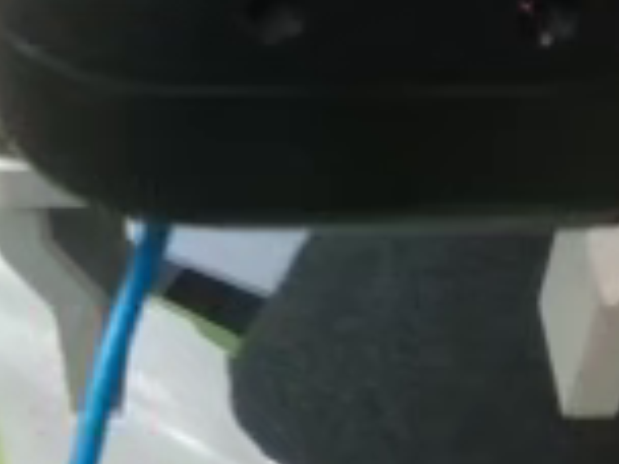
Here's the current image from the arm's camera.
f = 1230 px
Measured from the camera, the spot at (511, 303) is 823 mm away.
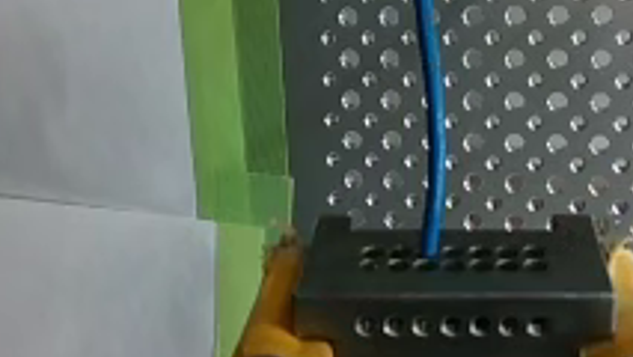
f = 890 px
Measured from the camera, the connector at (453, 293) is 115 mm away.
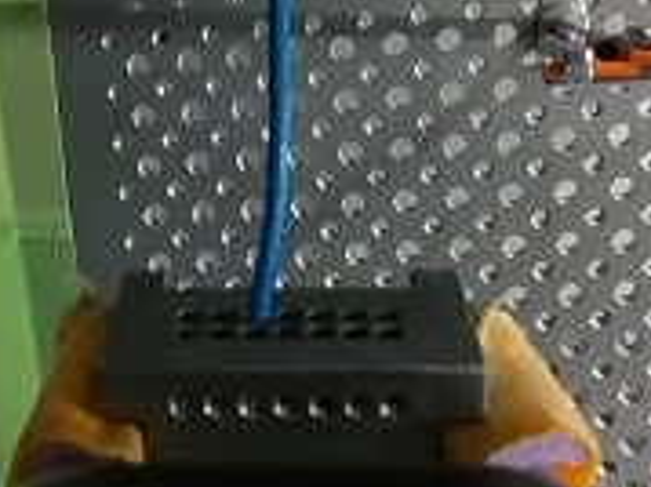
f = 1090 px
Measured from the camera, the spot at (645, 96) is 404 mm away.
